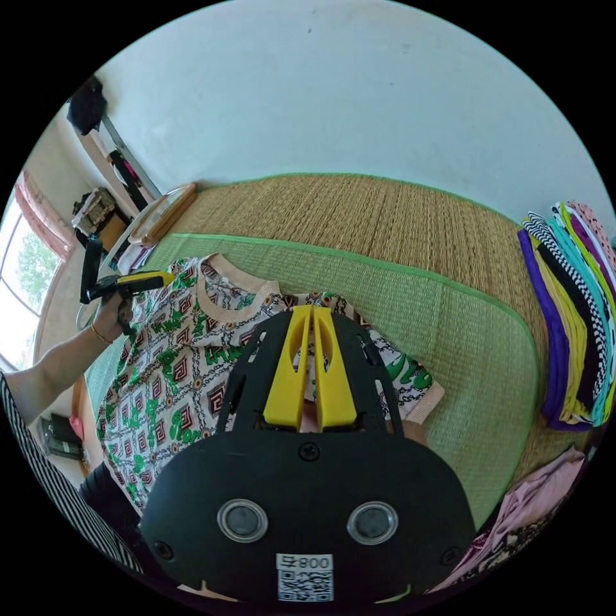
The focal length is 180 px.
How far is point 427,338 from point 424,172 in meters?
0.436

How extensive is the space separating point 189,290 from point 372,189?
1.583 feet

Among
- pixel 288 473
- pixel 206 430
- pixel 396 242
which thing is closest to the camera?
pixel 288 473

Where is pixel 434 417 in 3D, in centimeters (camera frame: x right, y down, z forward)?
(15.7, 13.1, 17.2)

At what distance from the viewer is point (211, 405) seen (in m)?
0.240

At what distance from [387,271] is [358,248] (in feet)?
0.225

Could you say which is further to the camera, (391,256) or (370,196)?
(370,196)

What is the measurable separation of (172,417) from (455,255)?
0.599m

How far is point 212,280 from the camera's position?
335 mm

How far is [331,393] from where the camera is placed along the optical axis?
0.068 m

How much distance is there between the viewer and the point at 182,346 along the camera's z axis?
0.977ft

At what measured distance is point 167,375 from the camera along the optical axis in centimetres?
28.3

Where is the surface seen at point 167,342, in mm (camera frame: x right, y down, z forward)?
(-303, 64, 312)

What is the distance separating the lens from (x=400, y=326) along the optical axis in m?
0.230

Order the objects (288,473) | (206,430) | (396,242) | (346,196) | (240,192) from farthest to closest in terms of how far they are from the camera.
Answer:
(240,192)
(346,196)
(396,242)
(206,430)
(288,473)

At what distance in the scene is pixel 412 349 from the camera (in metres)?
0.213

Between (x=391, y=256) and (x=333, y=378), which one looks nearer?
(x=333, y=378)

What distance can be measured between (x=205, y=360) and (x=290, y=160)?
23.44 inches

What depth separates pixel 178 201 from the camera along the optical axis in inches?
22.07

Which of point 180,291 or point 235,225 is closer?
point 180,291

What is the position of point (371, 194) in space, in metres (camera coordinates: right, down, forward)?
(0.145, -0.278, 0.357)

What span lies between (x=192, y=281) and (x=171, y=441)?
0.327 m

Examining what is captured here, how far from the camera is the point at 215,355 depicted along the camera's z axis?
0.900 ft
